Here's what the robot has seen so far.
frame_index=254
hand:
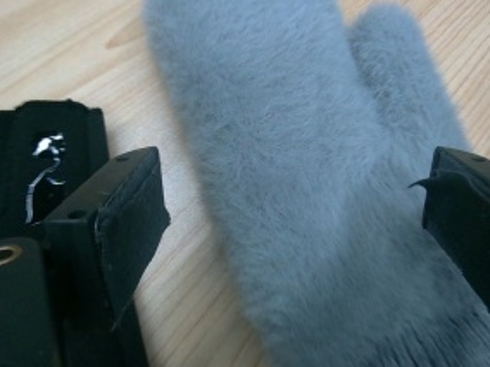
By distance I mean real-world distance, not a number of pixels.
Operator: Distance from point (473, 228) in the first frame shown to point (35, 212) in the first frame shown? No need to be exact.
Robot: around 124mm
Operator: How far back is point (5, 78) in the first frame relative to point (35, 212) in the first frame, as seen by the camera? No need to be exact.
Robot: around 33mm
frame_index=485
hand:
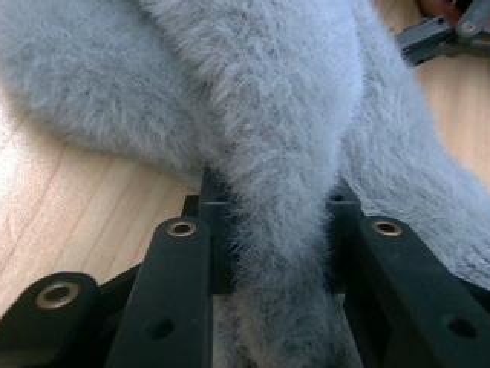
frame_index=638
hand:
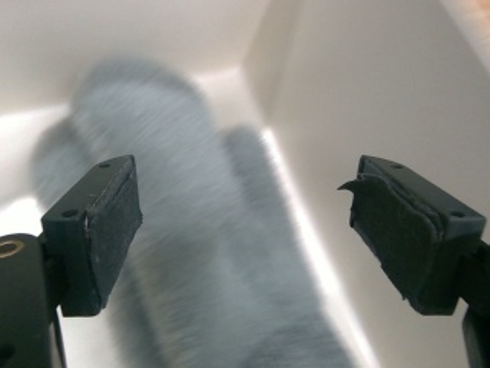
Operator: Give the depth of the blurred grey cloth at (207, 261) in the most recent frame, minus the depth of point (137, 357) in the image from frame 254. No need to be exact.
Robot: 64mm
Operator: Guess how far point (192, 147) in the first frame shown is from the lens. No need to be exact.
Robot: around 141mm
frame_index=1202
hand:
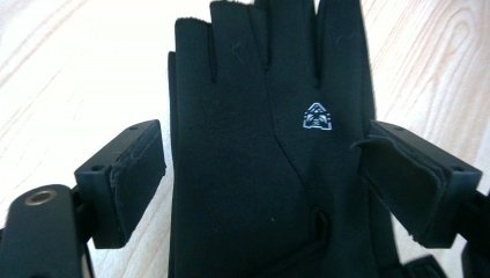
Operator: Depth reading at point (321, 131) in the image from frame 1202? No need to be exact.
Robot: around 132mm
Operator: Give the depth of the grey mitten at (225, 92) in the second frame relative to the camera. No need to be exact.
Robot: around 87mm
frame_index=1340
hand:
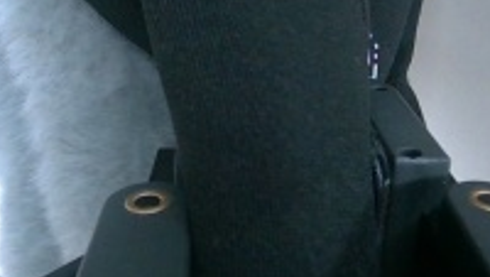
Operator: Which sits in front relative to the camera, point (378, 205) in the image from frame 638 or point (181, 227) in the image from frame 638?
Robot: point (378, 205) in the image from frame 638
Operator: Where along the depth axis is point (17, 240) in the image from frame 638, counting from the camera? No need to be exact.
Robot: around 70mm
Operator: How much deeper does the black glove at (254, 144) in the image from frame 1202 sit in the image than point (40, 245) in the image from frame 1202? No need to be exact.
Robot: around 77mm
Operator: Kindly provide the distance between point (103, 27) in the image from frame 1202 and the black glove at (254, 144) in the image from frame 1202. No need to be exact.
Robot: around 120mm
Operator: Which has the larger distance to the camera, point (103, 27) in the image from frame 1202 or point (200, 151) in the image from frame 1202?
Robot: point (103, 27) in the image from frame 1202
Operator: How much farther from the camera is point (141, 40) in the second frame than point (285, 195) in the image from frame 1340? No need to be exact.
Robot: 24mm
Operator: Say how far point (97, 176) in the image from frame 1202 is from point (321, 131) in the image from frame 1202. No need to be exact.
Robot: around 105mm
